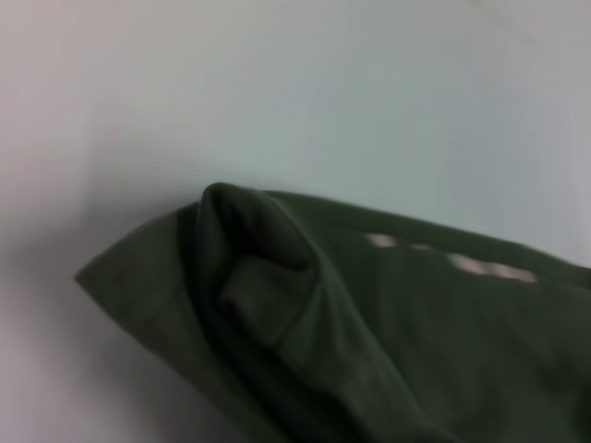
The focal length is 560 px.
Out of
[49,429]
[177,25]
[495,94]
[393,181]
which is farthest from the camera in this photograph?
[495,94]

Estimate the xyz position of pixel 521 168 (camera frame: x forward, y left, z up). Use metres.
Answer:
(0.445, -0.182, 0.044)

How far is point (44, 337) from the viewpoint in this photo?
0.196 meters

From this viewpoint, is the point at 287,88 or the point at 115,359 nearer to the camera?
the point at 115,359

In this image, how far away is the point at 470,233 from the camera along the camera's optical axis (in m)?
0.376

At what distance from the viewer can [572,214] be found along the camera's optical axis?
1.593 ft

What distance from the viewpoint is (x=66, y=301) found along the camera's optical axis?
203mm

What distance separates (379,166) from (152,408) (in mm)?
189

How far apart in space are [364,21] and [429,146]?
9.0 cm

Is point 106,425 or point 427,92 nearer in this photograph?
point 106,425

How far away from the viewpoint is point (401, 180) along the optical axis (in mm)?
344

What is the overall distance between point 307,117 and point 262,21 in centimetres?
5.5

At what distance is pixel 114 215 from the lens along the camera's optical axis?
0.222 metres

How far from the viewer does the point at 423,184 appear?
357 millimetres

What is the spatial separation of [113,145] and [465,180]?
252 millimetres

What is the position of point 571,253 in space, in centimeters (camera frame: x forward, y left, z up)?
(46.7, -23.2, -2.3)

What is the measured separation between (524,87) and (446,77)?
0.373 ft

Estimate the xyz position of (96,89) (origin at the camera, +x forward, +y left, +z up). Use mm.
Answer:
(229, 78, 55)

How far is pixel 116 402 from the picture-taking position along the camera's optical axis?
20.6cm

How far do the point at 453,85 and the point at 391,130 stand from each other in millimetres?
91

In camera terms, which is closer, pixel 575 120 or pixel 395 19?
pixel 395 19

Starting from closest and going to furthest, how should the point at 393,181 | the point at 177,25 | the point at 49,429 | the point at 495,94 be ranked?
the point at 49,429, the point at 177,25, the point at 393,181, the point at 495,94

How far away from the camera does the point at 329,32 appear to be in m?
0.330
